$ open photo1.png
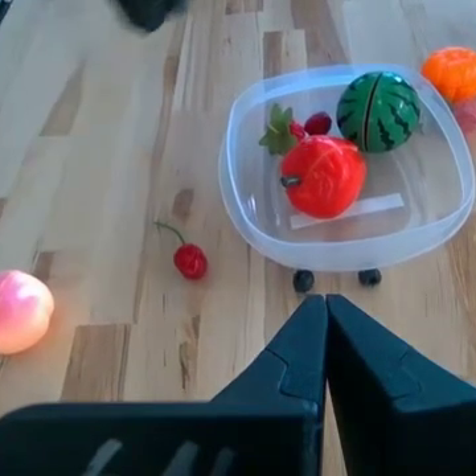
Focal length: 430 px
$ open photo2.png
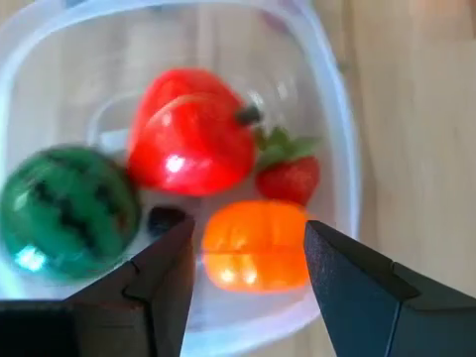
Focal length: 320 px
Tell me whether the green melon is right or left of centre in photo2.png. Left
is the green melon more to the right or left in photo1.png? Right
